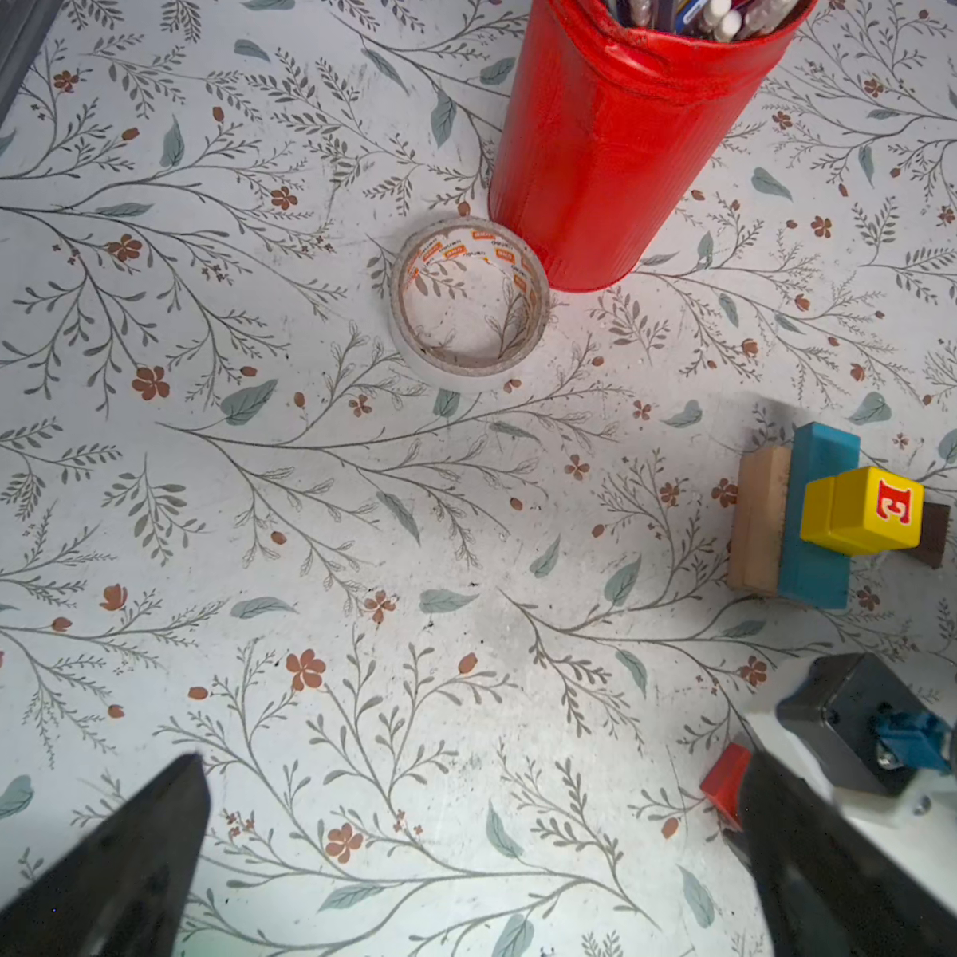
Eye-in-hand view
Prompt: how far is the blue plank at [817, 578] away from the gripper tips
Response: 25.4 centimetres

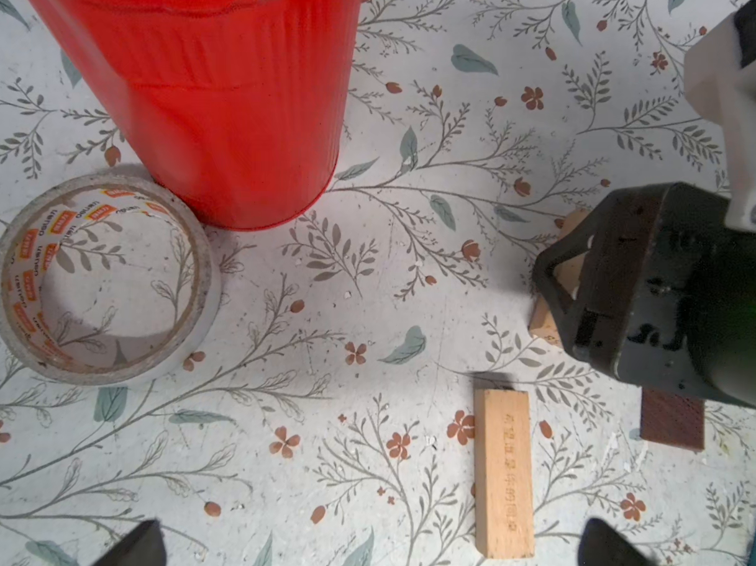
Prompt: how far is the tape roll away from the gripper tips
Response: 18.6 centimetres

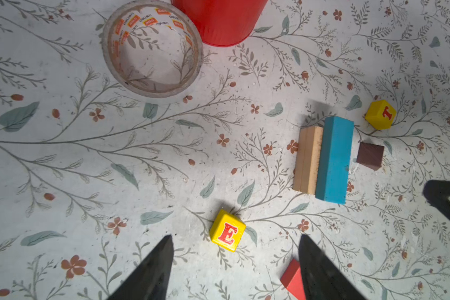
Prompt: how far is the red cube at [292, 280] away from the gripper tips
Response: 16.7 centimetres

